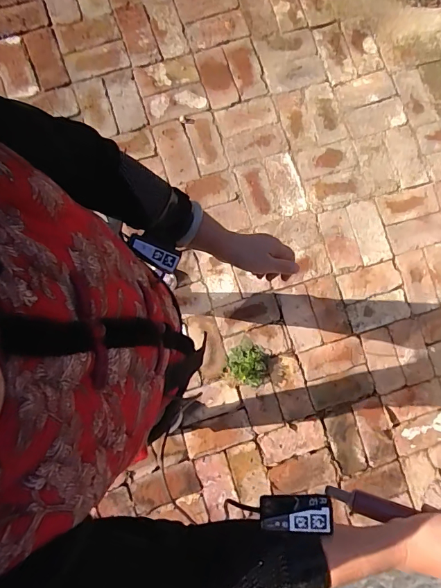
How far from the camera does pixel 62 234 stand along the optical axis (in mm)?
290

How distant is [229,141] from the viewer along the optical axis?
160.9cm

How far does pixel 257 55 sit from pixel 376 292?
1.073m

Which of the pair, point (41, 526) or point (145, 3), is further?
point (145, 3)

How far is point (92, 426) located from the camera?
0.273 metres

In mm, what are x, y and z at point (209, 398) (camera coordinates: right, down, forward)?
(-43, 392, 1527)

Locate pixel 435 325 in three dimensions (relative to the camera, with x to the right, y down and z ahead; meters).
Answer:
(0.850, 0.125, 1.609)

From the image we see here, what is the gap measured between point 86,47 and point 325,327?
4.794ft

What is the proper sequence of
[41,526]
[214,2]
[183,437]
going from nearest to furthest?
[41,526] → [183,437] → [214,2]

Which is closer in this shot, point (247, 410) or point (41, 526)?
point (41, 526)

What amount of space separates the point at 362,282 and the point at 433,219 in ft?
1.281

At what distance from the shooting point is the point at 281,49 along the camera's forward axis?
165.0 cm

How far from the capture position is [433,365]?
1.598 m

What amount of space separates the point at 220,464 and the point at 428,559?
1191 millimetres

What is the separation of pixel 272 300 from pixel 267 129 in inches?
27.01

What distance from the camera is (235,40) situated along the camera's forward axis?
166.1 cm

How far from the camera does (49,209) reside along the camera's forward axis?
0.933 ft

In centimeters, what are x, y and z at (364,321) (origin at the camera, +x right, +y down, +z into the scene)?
(56.5, 10.8, 159.5)

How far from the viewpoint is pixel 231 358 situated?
5.059 feet

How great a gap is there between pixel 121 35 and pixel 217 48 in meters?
0.386

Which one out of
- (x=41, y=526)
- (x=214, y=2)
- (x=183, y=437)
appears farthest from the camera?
(x=214, y=2)

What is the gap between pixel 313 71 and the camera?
5.455ft

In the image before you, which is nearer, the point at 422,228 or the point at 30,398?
the point at 30,398
